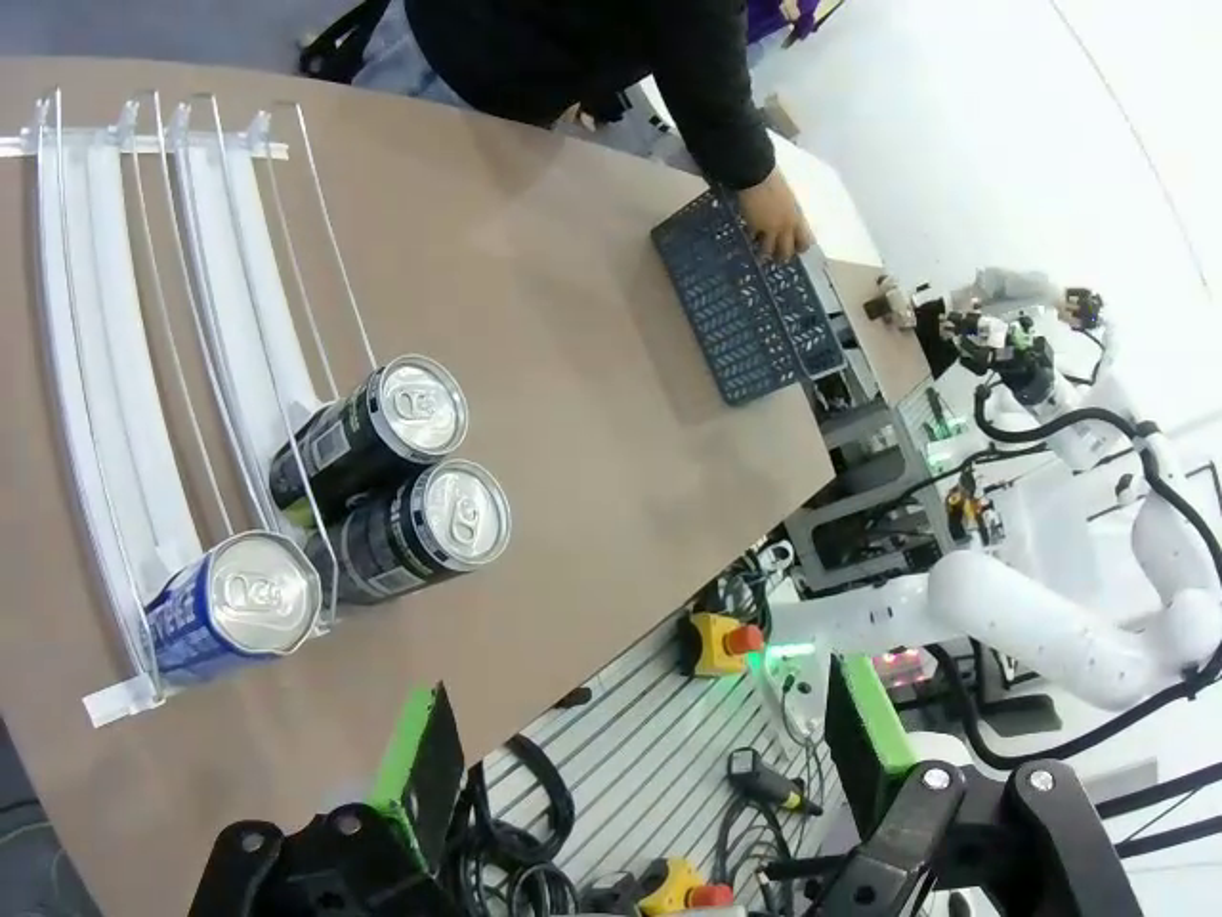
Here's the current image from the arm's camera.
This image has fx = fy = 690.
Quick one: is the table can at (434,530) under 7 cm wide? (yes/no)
Yes.

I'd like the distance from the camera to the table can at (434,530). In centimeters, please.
From the viewpoint of this photo, the table can at (434,530) is 32.0 cm away.

